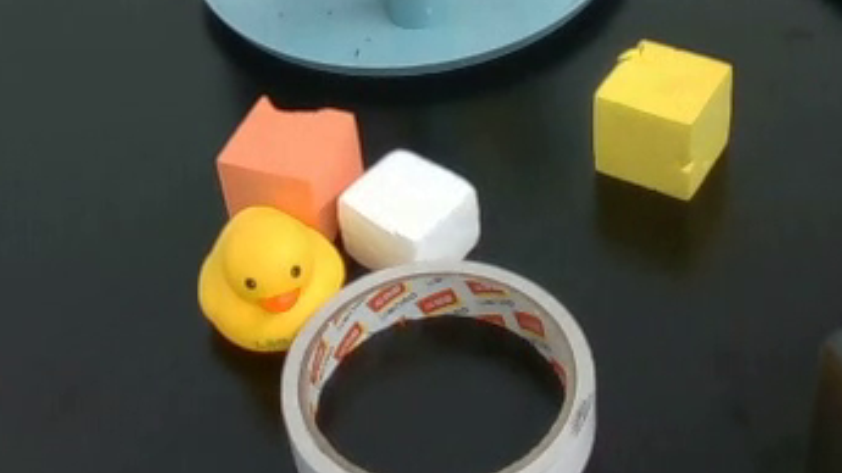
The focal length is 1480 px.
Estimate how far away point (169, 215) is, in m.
0.538
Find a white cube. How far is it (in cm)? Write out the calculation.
Pixel: (411, 213)
Edges: (340, 215), (476, 199)
Size in pixels = √((476 − 340)² + (215 − 199)²) = 137 px
Real size ≈ 4.5 cm
Distance from the camera = focal length × real size / size in pixels = 1480 × 4.5 / 137 = 48.6 cm
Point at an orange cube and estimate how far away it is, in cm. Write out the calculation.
Pixel: (291, 164)
Edges: (222, 149), (356, 179)
Size in pixels = √((356 − 222)² + (179 − 149)²) = 137 px
Real size ≈ 4.7 cm
Distance from the camera = focal length × real size / size in pixels = 1480 × 4.7 / 137 = 50.8 cm
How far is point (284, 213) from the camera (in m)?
0.500
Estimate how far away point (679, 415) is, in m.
0.443
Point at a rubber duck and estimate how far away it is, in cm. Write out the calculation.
Pixel: (269, 269)
Edges: (217, 330), (307, 228)
Size in pixels = √((307 − 217)² + (330 − 228)²) = 136 px
Real size ≈ 4.4 cm
Distance from the camera = focal length × real size / size in pixels = 1480 × 4.4 / 136 = 47.9 cm
